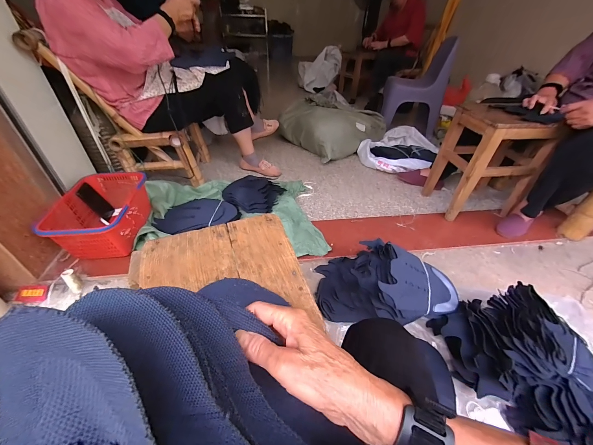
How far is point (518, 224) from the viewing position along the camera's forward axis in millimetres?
1026

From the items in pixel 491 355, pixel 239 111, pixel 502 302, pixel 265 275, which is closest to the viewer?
pixel 265 275

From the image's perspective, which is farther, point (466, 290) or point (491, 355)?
point (466, 290)

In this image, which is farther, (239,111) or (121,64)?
(239,111)

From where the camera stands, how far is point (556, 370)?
0.589 m

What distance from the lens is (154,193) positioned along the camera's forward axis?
3.680ft

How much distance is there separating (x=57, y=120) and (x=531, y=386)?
1.685m

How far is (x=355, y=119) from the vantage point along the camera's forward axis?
147.9 centimetres

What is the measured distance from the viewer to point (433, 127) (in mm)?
1773

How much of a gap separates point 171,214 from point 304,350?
3.144 ft

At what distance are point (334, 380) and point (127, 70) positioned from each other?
1.074 m

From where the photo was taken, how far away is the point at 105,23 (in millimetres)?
734

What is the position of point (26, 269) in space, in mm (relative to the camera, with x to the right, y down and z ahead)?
(-863, 151, 814)

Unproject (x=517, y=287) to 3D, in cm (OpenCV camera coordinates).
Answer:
(61.4, 18.0, 70.8)

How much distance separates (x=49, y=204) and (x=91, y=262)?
0.233 metres

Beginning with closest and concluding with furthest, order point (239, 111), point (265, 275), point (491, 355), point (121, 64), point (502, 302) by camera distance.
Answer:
point (265, 275), point (491, 355), point (502, 302), point (121, 64), point (239, 111)

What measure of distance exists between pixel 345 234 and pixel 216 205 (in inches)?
20.83

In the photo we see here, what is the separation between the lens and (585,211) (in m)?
0.935

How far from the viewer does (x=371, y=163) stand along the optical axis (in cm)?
138.3

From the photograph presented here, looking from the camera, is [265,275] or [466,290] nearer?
[265,275]

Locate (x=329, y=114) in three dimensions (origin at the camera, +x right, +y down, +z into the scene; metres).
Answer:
(0.181, -0.589, 1.390)

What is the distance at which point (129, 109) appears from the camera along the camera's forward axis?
3.125 ft

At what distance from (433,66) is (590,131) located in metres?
1.122
